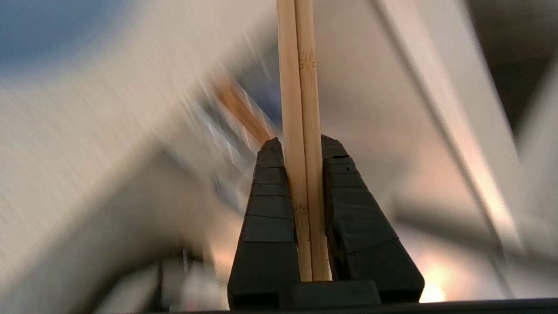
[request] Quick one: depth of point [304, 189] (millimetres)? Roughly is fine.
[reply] Depth: 108 millimeters.
